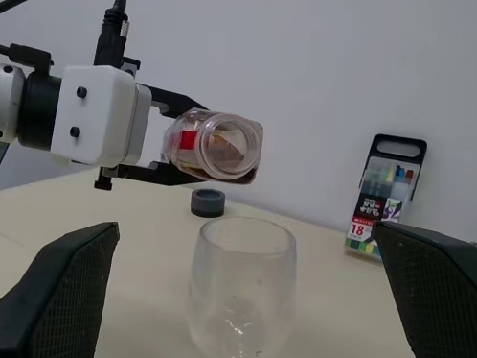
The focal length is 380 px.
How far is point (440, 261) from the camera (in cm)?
7.4
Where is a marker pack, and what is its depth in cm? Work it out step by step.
Location: (383, 202)
Endpoints: (368, 254), (401, 137)
Span in the image = √((401 - 368)² + (254 - 137)²) = 122 px
True span ≈ 18.8 cm
Depth = focal length · true span / span in the image = 380 · 18.8 / 122 = 58.6 cm
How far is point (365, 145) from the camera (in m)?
0.61
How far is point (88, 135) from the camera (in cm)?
18.0
